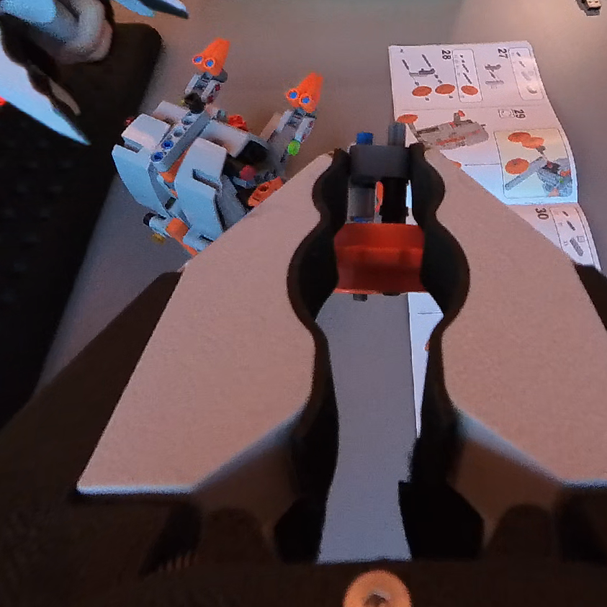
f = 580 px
measured depth of point <92, 276> (mm):
404
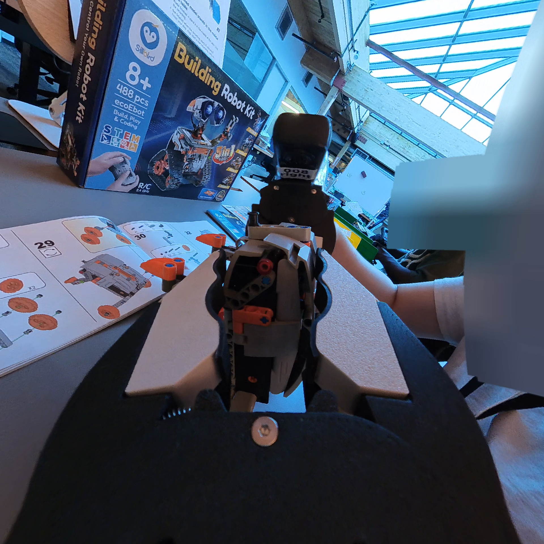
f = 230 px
measured depth of point <201, 247> (mm):
360
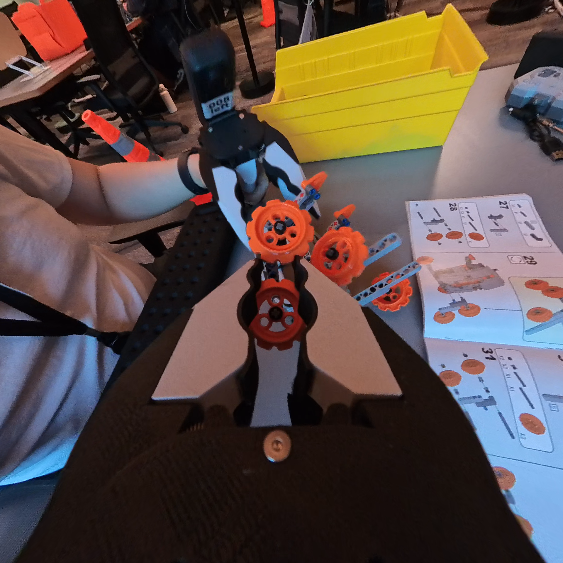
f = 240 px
measured depth of point <263, 261> (mm):
147
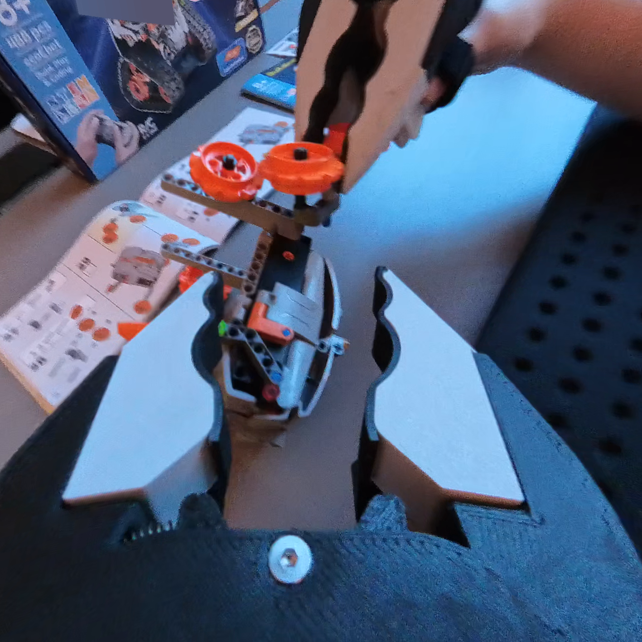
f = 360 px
measured depth of point <357, 428> (mm):
229
